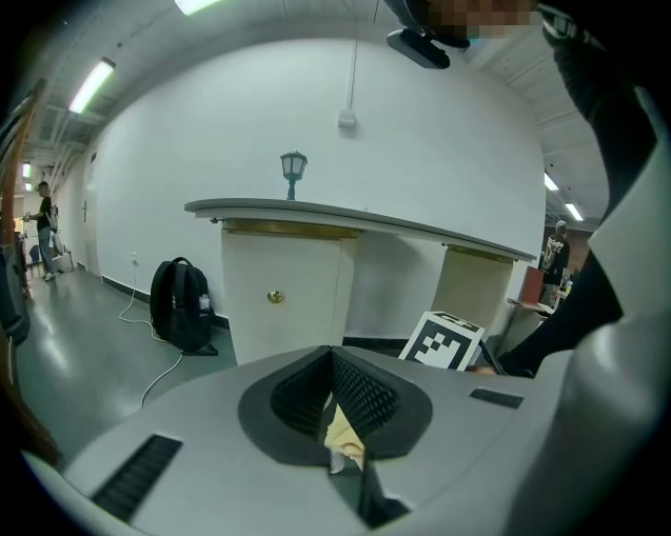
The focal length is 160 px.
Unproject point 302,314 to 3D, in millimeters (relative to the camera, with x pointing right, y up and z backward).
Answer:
(-70, -100, -330)

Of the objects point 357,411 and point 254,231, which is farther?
point 254,231

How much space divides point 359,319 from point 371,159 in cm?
91.2

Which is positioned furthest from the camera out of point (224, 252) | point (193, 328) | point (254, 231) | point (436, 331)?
point (193, 328)

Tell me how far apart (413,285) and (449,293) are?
13.70 inches

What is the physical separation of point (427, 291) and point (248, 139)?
1.39 m

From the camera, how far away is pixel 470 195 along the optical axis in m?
0.77

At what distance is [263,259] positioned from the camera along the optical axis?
0.28 meters

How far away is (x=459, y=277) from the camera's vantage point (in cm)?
49.8

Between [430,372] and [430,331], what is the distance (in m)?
0.09

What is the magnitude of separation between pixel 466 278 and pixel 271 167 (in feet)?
3.36

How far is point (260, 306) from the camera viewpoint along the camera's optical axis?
0.30m

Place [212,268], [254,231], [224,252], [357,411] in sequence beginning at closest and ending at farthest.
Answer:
[357,411] < [254,231] < [224,252] < [212,268]

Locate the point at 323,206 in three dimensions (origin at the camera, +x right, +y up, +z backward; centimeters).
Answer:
(-1.7, 8.9, -22.1)

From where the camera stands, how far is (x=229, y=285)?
0.32m

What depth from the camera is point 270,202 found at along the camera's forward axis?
202 millimetres

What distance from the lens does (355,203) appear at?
789mm

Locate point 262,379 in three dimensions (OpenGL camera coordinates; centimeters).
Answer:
(-3.4, -5.3, -6.2)

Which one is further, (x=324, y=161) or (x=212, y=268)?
(x=212, y=268)

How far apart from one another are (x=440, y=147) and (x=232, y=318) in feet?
4.16

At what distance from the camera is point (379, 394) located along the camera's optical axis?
6.2cm

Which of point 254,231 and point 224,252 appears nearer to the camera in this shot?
point 254,231

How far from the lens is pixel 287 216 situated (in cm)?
22.2
